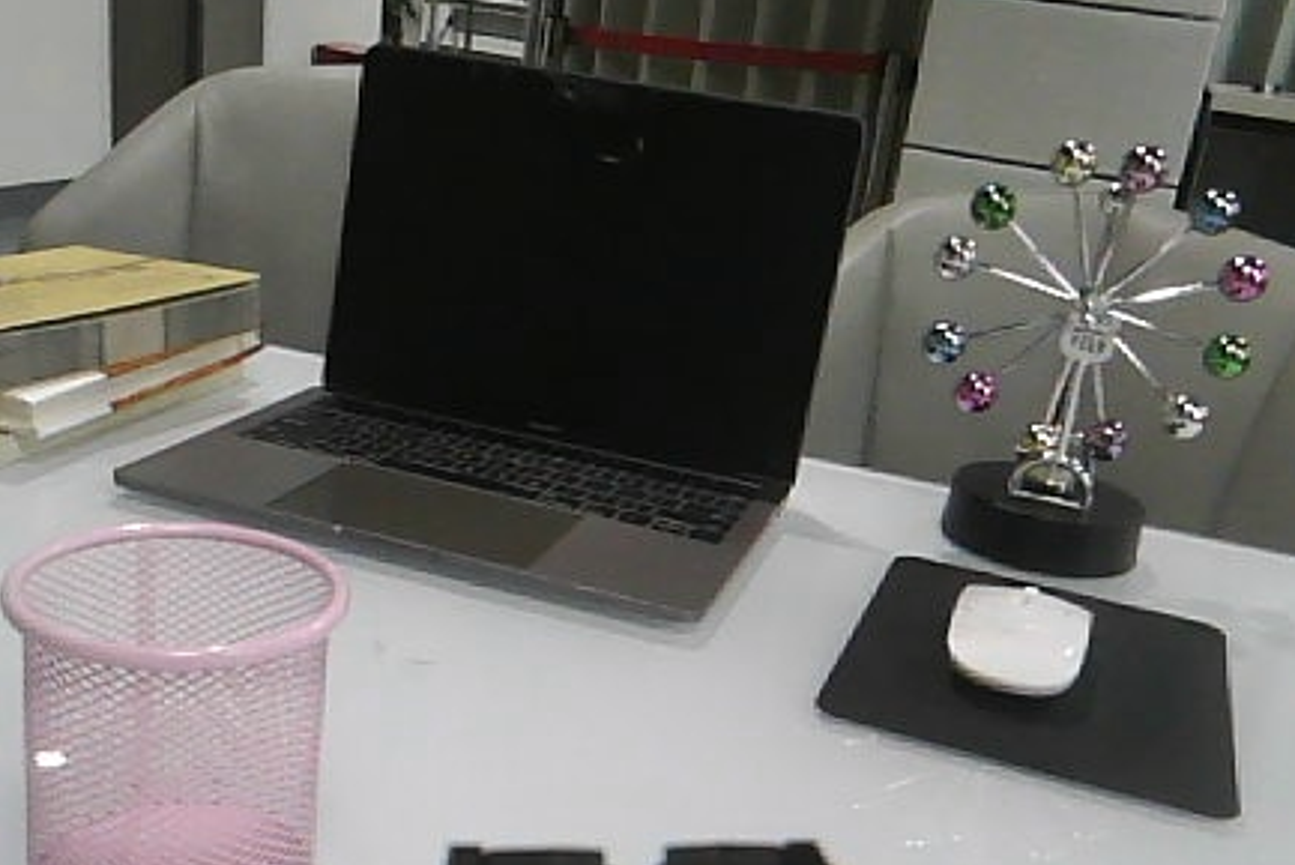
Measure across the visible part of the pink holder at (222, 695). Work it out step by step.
Real size ≈ 7.6 cm
Opposite edges: (25, 746), (318, 746)
Size in the image = 318 - 25 = 293 px
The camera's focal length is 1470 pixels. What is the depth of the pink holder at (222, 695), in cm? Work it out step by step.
Distance = focal length · real size / size in the image = 1470 · 7.6 / 293 = 38.1 cm
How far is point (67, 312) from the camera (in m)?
0.764
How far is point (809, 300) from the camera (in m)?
0.812
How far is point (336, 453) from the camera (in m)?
0.789
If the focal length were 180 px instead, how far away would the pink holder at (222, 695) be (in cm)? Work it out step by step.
Distance = focal length · real size / size in the image = 180 · 7.6 / 293 = 4.7 cm
